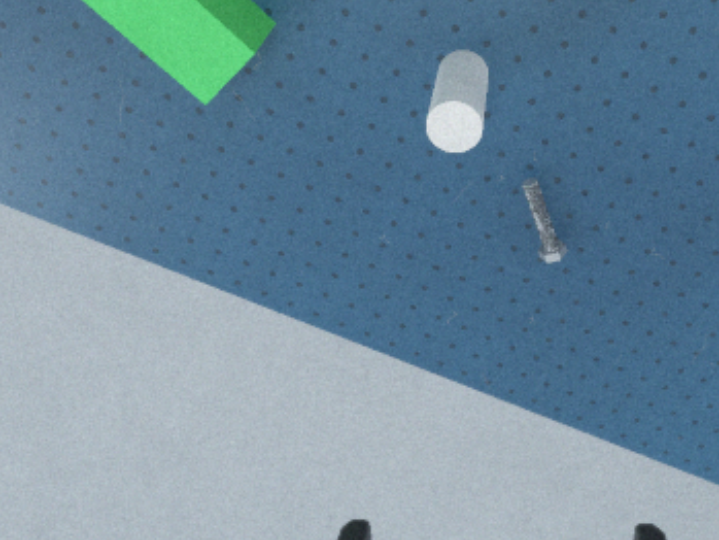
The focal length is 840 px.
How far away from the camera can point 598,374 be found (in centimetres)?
46.8

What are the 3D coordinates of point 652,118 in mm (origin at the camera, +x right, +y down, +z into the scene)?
(134, -70, 371)

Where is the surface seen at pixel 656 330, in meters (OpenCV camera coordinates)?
(0.162, 0.033, 0.443)

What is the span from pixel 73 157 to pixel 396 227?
0.537ft

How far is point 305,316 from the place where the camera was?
478mm

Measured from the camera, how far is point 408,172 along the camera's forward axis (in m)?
0.41

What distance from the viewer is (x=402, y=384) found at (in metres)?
1.61

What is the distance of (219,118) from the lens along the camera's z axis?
16.22 inches

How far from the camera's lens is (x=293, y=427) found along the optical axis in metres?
1.73

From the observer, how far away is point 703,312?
0.43 m

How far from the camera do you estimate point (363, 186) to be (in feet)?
1.38
